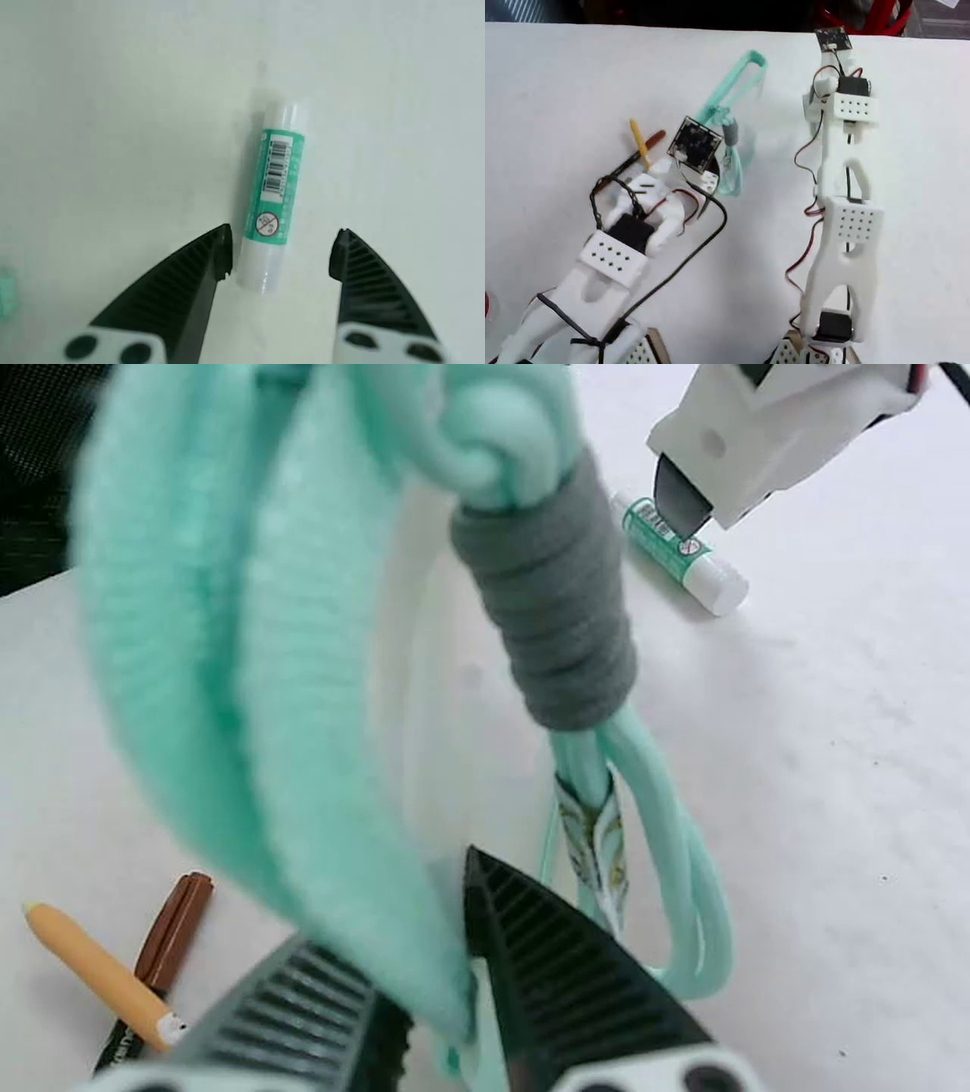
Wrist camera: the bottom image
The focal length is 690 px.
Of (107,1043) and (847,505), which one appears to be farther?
(847,505)

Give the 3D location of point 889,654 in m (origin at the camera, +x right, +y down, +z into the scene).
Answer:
(0.150, -0.023, 0.247)

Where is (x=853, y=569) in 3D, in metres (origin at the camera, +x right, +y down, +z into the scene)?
(0.146, -0.057, 0.264)

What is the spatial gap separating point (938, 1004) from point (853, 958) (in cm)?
2.5

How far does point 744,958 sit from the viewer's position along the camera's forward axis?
205mm

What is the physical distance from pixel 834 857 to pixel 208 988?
0.651 ft

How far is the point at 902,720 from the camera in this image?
0.773ft

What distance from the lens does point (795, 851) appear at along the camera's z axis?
0.218 metres

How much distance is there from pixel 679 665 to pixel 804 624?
0.162 feet

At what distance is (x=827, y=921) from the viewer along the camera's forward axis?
0.683ft

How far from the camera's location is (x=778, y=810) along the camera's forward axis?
0.225m

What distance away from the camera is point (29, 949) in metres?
0.224

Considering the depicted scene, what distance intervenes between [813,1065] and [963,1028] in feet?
0.147

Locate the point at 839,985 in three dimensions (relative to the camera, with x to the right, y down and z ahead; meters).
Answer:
(0.107, 0.077, 0.200)

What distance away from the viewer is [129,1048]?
19.2 centimetres

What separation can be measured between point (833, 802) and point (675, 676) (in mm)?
66

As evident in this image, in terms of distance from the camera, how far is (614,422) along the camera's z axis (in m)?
0.308

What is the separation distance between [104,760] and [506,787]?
0.479 ft

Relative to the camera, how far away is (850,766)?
230 millimetres
